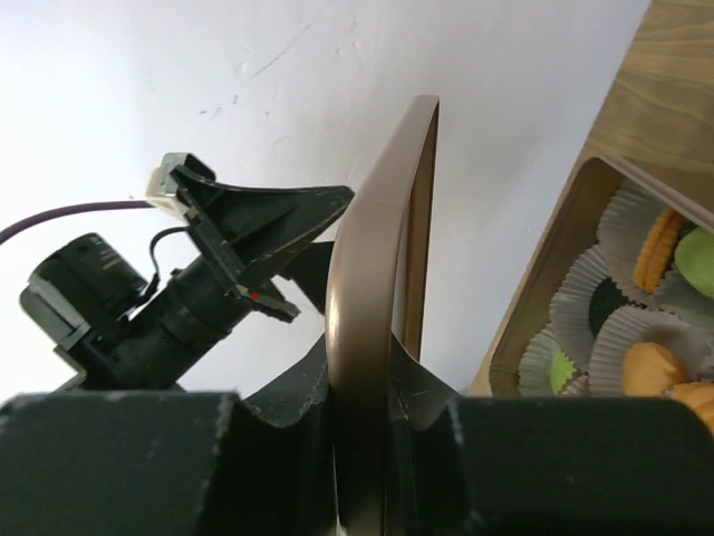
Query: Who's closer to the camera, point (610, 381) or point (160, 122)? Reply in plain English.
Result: The closer one is point (610, 381).
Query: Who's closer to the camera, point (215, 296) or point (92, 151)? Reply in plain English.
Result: The closer one is point (215, 296).
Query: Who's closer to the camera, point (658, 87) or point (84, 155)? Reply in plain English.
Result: The closer one is point (658, 87).
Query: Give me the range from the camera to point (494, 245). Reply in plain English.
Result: It's 52.3 cm away.
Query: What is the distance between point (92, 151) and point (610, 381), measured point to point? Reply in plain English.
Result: 51.3 cm
